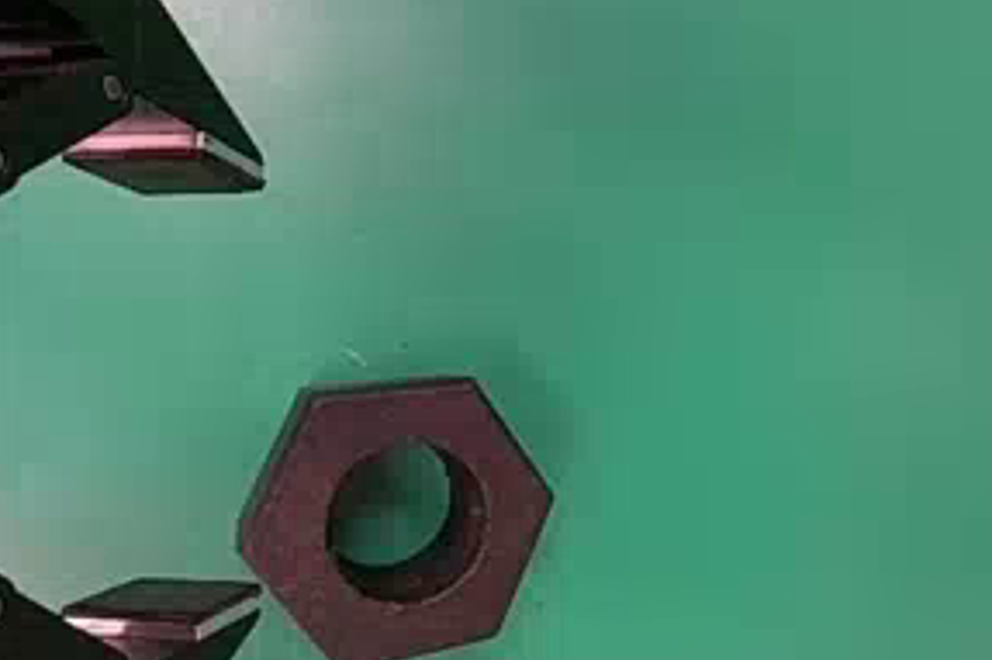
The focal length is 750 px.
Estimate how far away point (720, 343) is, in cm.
33.5
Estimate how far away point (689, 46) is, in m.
0.32
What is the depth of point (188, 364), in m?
0.25
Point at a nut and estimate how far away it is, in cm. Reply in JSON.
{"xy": [423, 606], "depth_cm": 23.4}
